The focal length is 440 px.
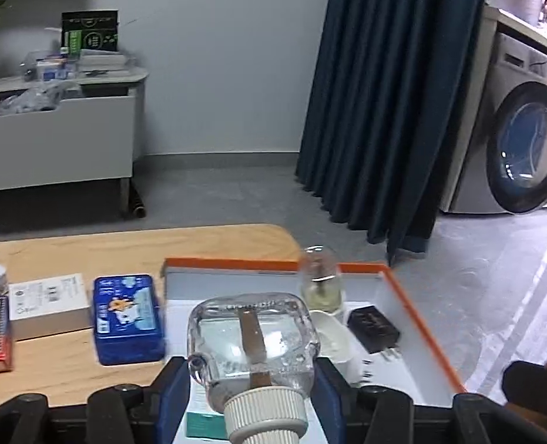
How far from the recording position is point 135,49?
145.0 cm

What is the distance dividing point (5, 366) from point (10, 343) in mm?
31

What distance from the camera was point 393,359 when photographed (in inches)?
15.65

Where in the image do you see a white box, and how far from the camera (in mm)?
[50, 308], 351 mm

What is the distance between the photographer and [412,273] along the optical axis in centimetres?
133.7

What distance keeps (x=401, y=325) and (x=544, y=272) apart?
1510 millimetres

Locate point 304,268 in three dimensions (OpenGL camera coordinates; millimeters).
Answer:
(25, -38, -360)

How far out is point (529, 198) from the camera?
1367 millimetres

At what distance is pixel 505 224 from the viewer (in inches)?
74.66

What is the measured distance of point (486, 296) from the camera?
129.7 cm

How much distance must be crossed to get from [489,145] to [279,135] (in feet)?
2.903

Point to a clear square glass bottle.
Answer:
(253, 340)

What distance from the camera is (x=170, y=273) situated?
0.414 meters

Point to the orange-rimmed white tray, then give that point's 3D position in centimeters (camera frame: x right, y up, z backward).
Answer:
[423, 332], at (13.7, -9.7, -37.3)

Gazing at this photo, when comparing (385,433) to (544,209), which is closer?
(385,433)

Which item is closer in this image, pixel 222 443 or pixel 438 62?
pixel 222 443

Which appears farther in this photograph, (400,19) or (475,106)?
(475,106)

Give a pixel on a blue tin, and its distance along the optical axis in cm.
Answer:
[128, 318], 34.9 cm

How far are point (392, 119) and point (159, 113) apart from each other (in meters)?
0.865

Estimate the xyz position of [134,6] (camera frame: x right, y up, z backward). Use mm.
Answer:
(-473, 775, -1363)

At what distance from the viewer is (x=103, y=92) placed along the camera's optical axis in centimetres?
113.8
